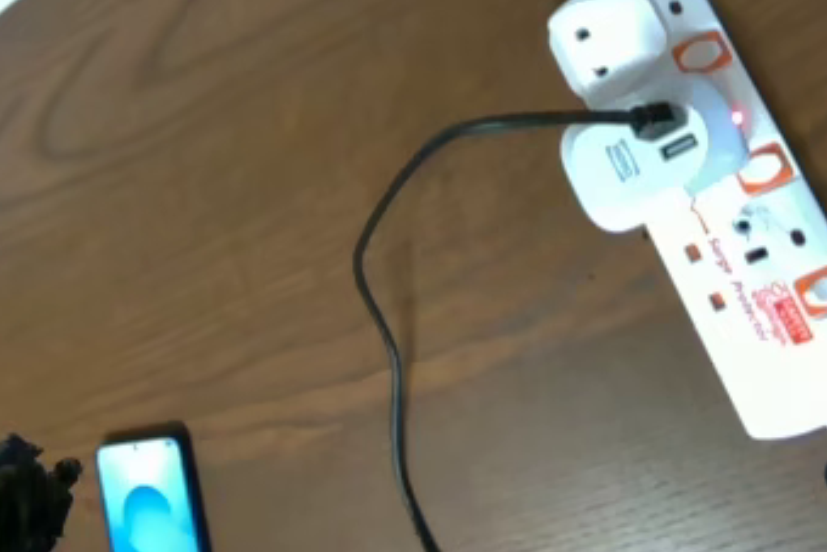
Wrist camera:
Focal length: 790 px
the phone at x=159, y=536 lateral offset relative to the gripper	Left by 157 mm.
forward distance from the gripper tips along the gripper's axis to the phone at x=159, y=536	275 mm.
